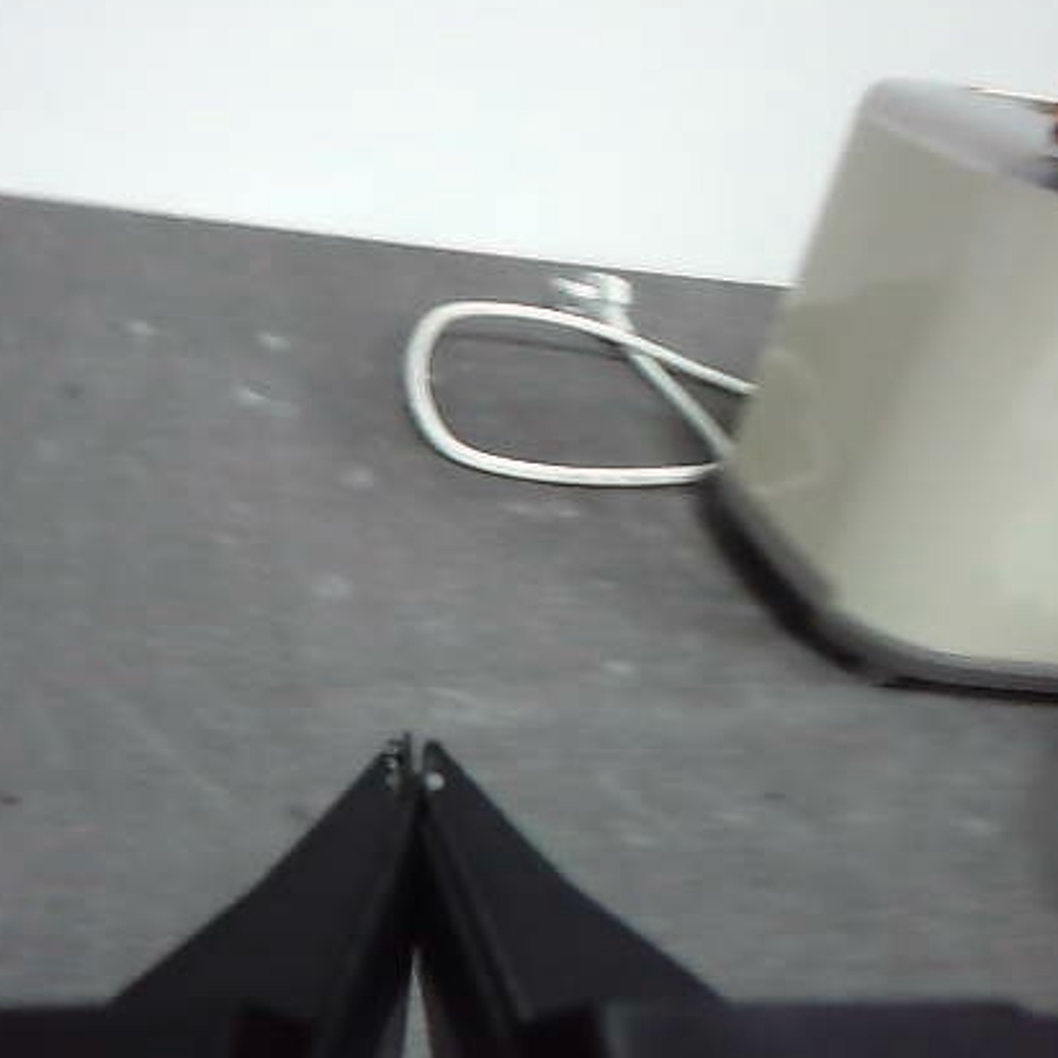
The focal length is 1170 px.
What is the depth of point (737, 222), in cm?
82.3
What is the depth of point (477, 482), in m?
0.492
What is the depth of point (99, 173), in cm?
71.5
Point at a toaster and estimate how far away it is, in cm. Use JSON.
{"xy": [989, 428], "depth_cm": 36.0}
